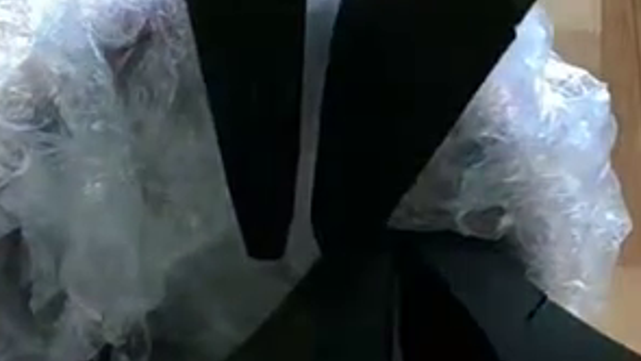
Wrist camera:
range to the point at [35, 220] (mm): 107
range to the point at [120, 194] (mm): 106
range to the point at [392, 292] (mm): 80
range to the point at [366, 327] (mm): 69
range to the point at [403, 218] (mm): 90
